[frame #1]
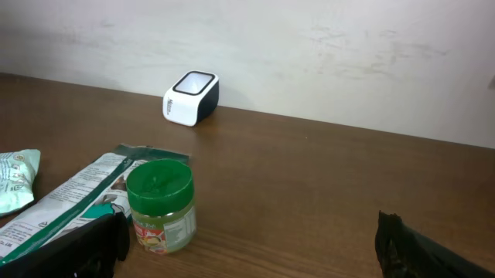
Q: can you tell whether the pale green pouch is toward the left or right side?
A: left
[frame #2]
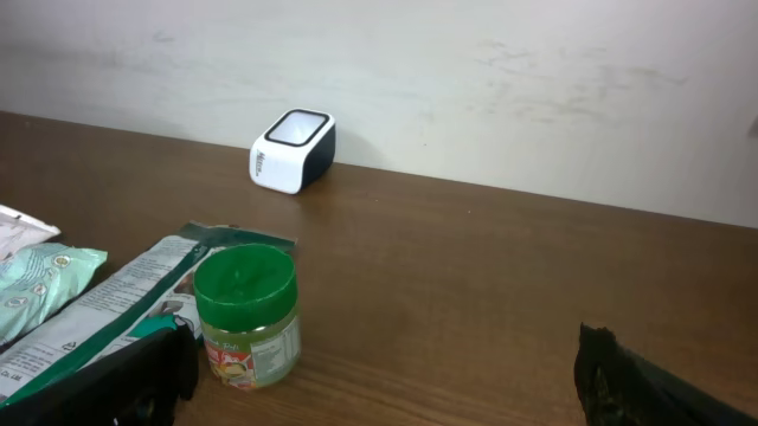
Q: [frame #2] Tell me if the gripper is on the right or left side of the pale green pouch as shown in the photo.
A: right
